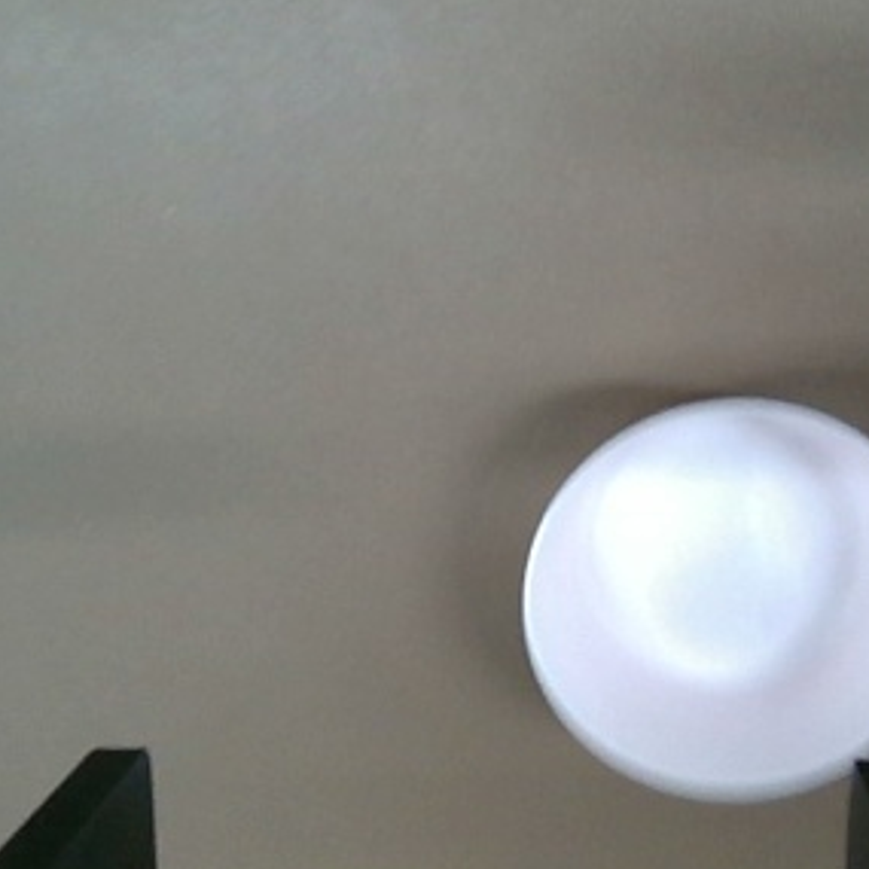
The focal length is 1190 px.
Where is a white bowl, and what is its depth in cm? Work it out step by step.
Pixel: (739, 586)
Edge pixels: (737, 400), (737, 800)
Size in the image = 800 - 400 = 400 px
True size ≈ 11.6 cm
Depth = focal length * true size / size in the image = 1190 * 11.6 / 400 = 34.5 cm
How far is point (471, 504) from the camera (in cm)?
36.9
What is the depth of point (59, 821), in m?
0.131
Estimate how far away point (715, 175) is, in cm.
34.3
